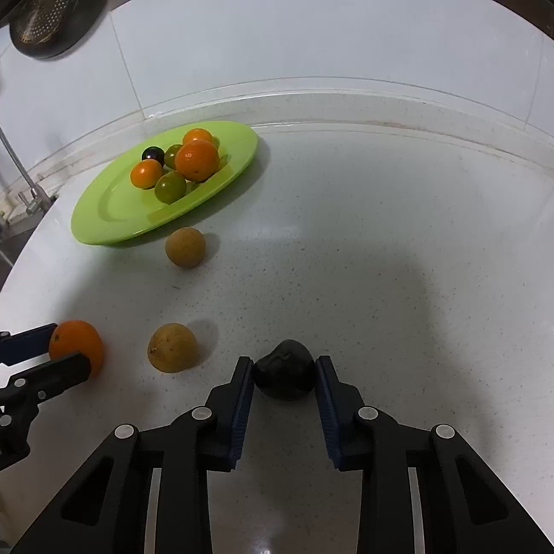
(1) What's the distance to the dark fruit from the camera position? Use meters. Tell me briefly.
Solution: Somewhere near 0.107m.
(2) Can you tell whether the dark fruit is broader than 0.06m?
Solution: Nope
